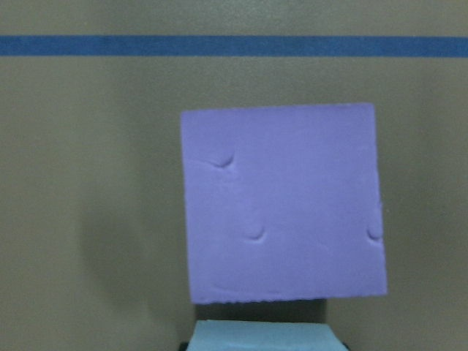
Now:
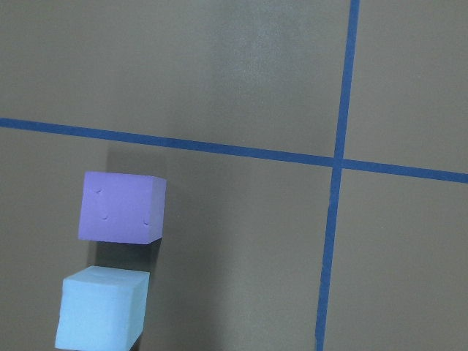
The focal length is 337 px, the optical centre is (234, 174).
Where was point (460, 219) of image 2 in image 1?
out of view
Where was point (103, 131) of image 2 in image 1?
[171, 38]
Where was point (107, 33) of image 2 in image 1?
out of view
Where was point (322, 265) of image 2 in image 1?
out of view
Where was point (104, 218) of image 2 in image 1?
[256, 236]
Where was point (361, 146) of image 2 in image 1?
out of view
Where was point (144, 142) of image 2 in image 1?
[263, 53]
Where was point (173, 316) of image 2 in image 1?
out of view
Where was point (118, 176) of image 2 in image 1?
[275, 114]
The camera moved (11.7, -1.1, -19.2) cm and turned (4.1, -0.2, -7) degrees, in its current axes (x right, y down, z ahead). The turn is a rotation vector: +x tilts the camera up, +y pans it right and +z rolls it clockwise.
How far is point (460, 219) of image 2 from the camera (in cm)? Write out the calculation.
Match in image 1: out of view, so can't triangulate
Depth ≈ 35.6 cm
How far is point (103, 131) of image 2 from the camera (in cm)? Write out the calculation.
Match in image 1: (171, 38)
Lens distortion: small
Without the rotation = (171, 38) rotated by (-4.1, 0.2, 7) degrees = (189, 59)
Disparity in x = 189 - 103 = 86 px
Pixels from centre = 189 - 234 = -45 px
Depth = (focal length * move right - pixels from centre * move ahead) / disparity = (337 * 11.7 - (-45) * (-19.2)) / 86 = (3942.9 - 864) / 86 = 3078.9 / 86 = 35.8 cm
